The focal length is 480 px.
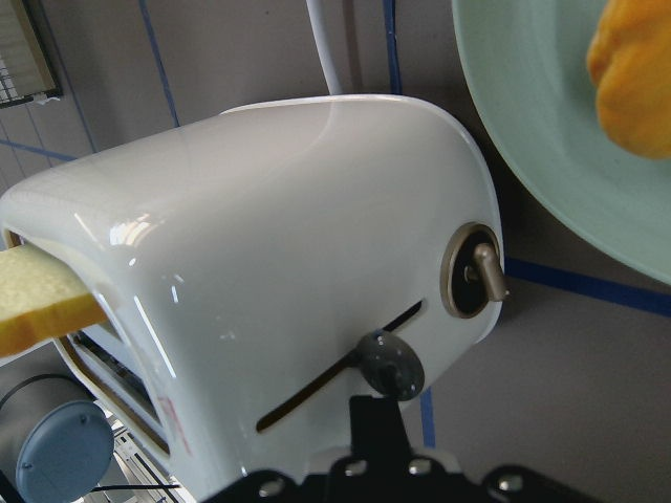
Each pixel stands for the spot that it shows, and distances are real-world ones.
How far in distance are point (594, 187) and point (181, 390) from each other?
157 mm

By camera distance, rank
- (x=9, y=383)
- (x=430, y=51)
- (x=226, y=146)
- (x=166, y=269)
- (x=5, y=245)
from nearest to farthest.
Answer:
(x=166, y=269) < (x=226, y=146) < (x=430, y=51) < (x=5, y=245) < (x=9, y=383)

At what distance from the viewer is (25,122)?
788 millimetres

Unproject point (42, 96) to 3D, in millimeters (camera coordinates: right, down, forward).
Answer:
(-362, -184, 583)

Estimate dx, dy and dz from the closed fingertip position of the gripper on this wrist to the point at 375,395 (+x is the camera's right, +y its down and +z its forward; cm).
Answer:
(0.1, -1.0, 0.6)

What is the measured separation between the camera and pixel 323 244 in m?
0.15

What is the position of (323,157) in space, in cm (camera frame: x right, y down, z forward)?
(-0.7, -3.3, 17.4)

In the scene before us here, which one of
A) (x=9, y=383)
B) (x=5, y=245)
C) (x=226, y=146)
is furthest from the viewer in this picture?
(x=9, y=383)

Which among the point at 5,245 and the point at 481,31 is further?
the point at 5,245

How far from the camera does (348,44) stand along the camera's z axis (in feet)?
0.81

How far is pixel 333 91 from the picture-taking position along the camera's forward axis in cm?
25.3

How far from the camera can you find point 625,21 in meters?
0.13

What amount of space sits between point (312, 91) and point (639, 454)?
251 millimetres

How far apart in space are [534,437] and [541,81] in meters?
0.19

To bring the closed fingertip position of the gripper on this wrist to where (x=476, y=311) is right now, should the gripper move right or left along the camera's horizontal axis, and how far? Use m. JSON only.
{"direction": "right", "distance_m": 0.045}

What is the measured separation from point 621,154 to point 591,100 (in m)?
0.02

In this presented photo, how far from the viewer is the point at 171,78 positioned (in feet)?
1.28

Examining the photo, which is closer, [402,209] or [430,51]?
[402,209]

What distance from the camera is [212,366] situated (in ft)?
0.42

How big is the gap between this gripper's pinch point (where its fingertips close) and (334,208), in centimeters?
7.5

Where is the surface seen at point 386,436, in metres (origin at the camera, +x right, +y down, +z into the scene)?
(0.012, 0.051, 0.130)

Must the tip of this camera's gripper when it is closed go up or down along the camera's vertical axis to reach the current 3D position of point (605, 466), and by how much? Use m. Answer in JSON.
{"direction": "down", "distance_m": 0.050}

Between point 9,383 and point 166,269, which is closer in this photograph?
point 166,269

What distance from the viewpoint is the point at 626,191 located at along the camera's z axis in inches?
6.84

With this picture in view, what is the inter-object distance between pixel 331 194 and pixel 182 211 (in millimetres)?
48

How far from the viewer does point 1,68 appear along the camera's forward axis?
1.975ft

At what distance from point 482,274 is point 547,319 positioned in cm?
6.5
